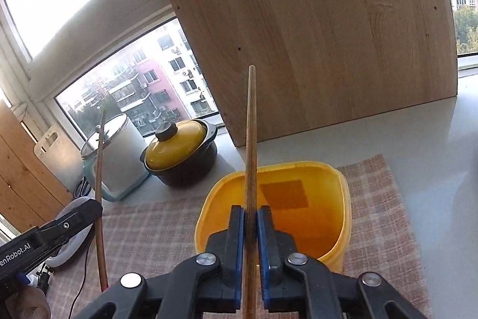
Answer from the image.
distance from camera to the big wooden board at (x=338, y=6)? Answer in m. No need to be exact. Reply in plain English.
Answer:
From the viewpoint of this photo, the big wooden board at (x=338, y=6) is 0.35 m away.
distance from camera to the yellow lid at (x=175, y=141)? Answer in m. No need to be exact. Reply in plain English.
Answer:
From the viewpoint of this photo, the yellow lid at (x=175, y=141) is 0.48 m away.
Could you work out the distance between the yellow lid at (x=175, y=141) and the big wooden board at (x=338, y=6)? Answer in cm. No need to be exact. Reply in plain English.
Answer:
The real-world distance between the yellow lid at (x=175, y=141) and the big wooden board at (x=338, y=6) is approximately 41 cm.
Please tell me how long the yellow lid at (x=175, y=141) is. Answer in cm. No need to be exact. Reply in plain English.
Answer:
The longest measurement of the yellow lid at (x=175, y=141) is around 15 cm.
